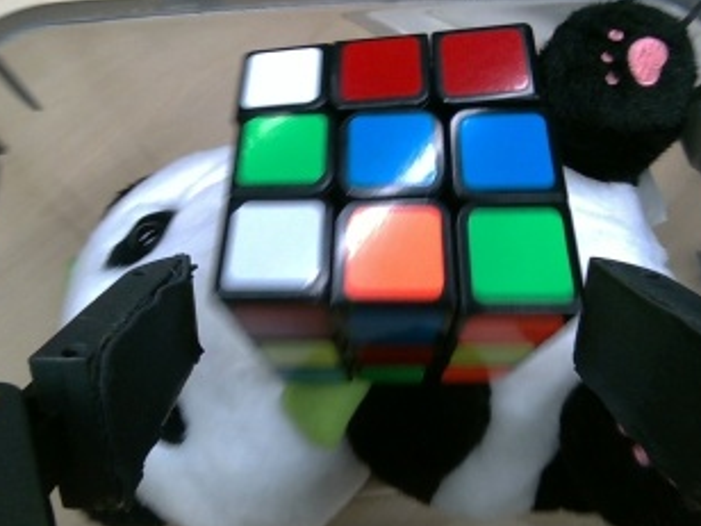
Relative to the puzzle cube at x=392, y=176, how far back does the surface at x=133, y=228 sit? -> 7.0 centimetres
Tell me: the plush panda at x=249, y=465 or the surface at x=242, y=201, which is nearer the camera? -> the surface at x=242, y=201
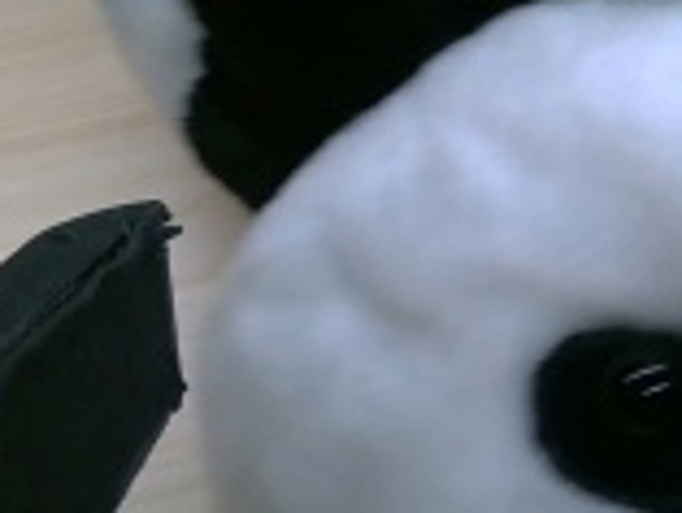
Relative to the surface at x=466, y=245, how far back does the surface at x=241, y=2 sit? -> 2.9 centimetres
Tell me: the surface at x=501, y=415 or the surface at x=397, y=58, which is nearer the camera? -> the surface at x=501, y=415
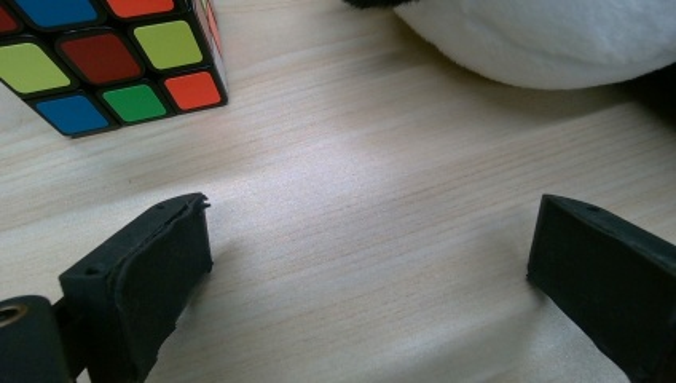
Tell me: the surface at x=161, y=246 or the surface at x=396, y=96, which is nearer the camera? -> the surface at x=161, y=246
